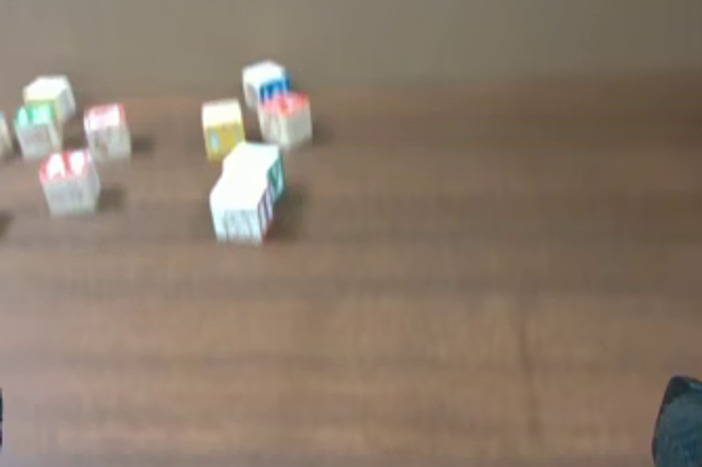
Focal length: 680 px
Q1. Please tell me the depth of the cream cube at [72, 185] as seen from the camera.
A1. About 459 millimeters from the camera.

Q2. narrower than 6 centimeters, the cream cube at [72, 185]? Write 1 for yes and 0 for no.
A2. 1

